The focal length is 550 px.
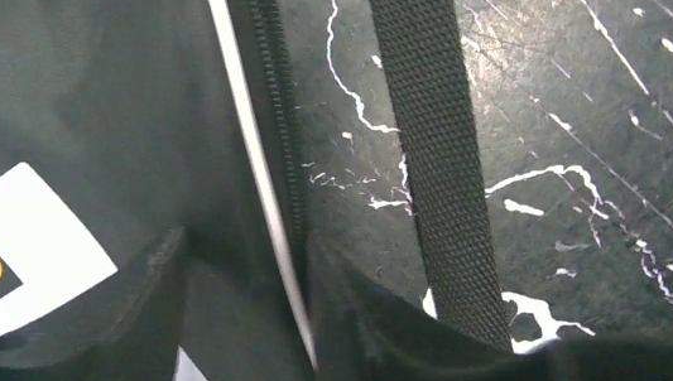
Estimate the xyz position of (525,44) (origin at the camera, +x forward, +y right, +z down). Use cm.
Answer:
(14.3, 4.6, -3.6)

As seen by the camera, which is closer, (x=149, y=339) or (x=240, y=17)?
(x=149, y=339)

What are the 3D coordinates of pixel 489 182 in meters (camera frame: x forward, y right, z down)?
(0.154, 0.040, -0.002)

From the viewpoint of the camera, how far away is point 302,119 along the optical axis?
144 millimetres

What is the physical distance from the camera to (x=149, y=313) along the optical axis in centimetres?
8.9

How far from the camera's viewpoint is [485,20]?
14.0cm

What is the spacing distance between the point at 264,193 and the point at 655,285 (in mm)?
113

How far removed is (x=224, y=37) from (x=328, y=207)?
2.12 inches

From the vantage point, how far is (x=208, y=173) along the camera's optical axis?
0.462 ft

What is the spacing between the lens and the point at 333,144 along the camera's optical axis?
147mm

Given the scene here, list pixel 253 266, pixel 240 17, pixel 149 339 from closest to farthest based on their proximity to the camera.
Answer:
pixel 149 339 → pixel 240 17 → pixel 253 266

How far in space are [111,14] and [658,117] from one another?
0.459 feet

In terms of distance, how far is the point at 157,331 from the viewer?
0.097 metres

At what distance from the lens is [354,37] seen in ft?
0.453

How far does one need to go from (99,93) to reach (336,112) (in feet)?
0.201

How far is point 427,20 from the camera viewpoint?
139mm

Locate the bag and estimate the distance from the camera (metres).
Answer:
(43, 58), 0.127 metres

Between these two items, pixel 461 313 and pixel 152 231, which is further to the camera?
pixel 461 313
